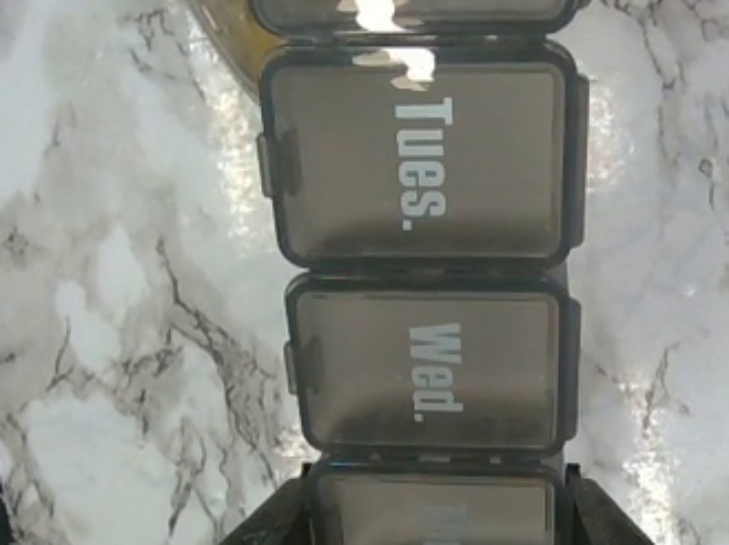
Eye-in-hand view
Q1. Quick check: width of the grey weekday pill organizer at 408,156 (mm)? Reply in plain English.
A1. The physical width of the grey weekday pill organizer at 408,156 comes out to 27 mm.

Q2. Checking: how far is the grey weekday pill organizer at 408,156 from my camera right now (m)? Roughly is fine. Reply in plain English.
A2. The z-distance from the camera to the grey weekday pill organizer at 408,156 is 0.11 m.

